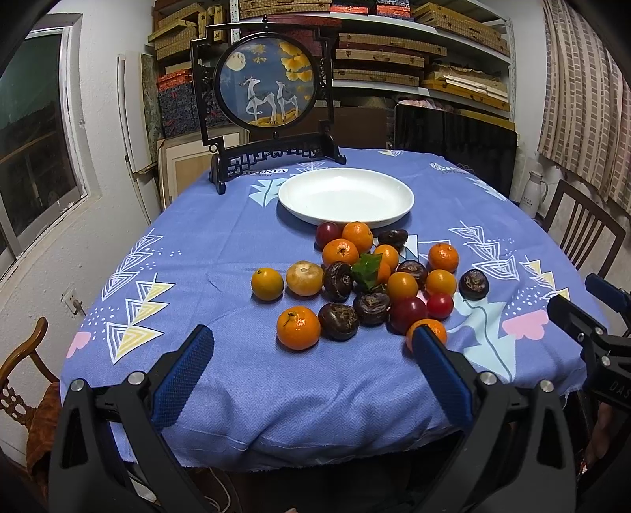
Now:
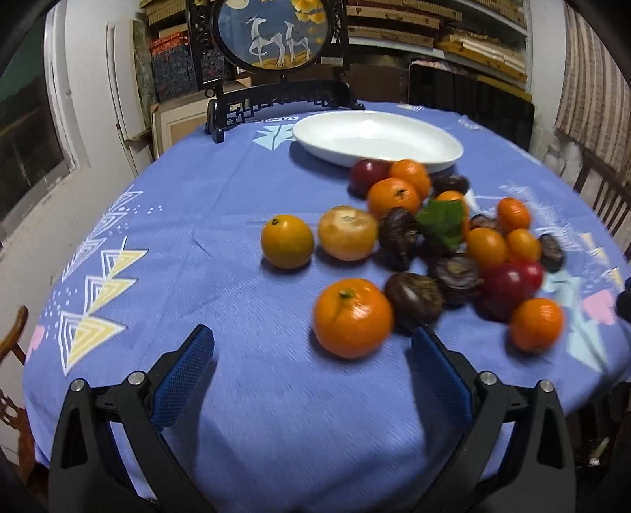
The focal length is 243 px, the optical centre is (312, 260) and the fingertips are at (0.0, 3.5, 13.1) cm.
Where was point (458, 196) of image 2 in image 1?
[390, 248]
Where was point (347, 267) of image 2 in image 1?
[304, 299]
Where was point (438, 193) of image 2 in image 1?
[378, 245]
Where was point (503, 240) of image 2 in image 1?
[416, 280]
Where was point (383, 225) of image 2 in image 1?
[325, 274]
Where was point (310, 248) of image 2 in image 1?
[281, 288]
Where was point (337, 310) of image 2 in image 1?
[286, 321]
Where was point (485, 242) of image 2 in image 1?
[400, 282]
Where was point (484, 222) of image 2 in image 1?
[411, 265]
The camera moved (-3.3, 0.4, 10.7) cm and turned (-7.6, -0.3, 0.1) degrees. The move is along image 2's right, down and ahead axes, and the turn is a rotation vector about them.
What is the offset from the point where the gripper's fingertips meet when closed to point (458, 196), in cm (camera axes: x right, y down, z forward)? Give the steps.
In image 1: (390, 248)
Lens distortion: too large to triangulate
Depth: about 18.8 cm
Right of the camera: about 13.4 cm
Down from the camera: about -5.8 cm
Offset = (right, down, depth) - fingertips = (13.4, -5.8, 18.8) - (0.0, 3.5, 13.1) = (13.4, -9.3, 5.7) cm
Between the fingers? no
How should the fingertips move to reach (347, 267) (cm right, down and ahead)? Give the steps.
In image 1: (304, 299)
Lens distortion: small
Without the rotation = (304, 299) rotated by (7.6, 0.3, -0.1) degrees = (305, 266)
Disparity in x = 305 - 347 = -42 px
Pixels from centre = 305 - 312 = -7 px
Depth = (focal length * move right - pixels from centre * move ahead) / disparity = (243 * (-3.3) - (-7) * 10.7) / (-42) = (-801.9 - (-74.9)) / (-42) = -727 / (-42) = 17.3 cm
Right of the camera = (x - centre x) * depth / focal length = (347 - 312) * 17.3 / 243 = 2.5 cm
Down from the camera = (y - centre y) * depth / focal length = (267 - 260) * 17.3 / 243 = 0.5 cm
Offset = (right, down, depth) - fingertips = (2.5, 0.5, 17.3) - (0.0, 3.5, 13.1) = (2.5, -3.0, 4.2) cm
Between the fingers? no
